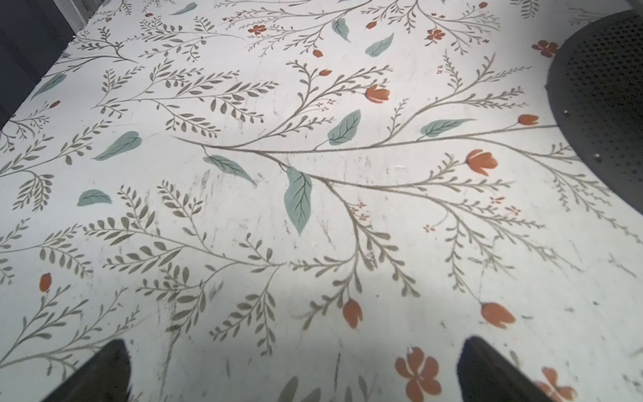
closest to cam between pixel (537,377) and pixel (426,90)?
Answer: Pixel (537,377)
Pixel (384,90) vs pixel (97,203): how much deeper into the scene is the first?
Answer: 1.2 inches
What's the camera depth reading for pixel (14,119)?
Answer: 9.3 inches
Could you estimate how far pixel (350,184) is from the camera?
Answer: 7.2 inches
